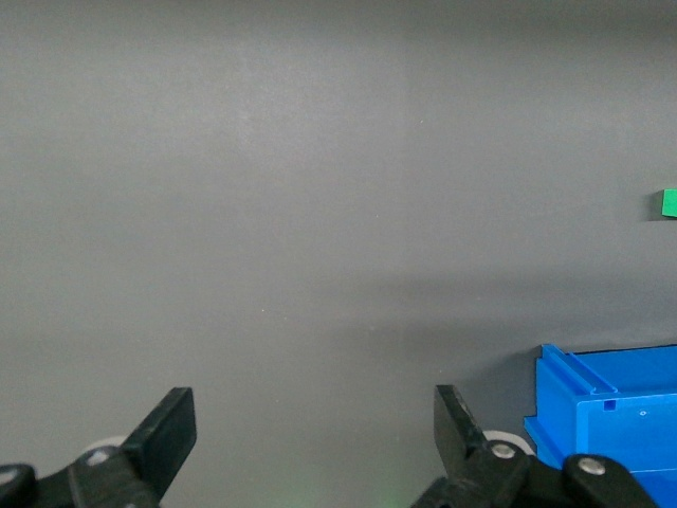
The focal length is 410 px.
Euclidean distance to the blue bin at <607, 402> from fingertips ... 430 millimeters.
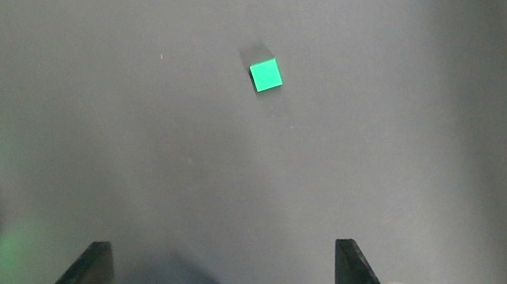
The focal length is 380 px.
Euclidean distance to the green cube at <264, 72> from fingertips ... 369 millimeters.
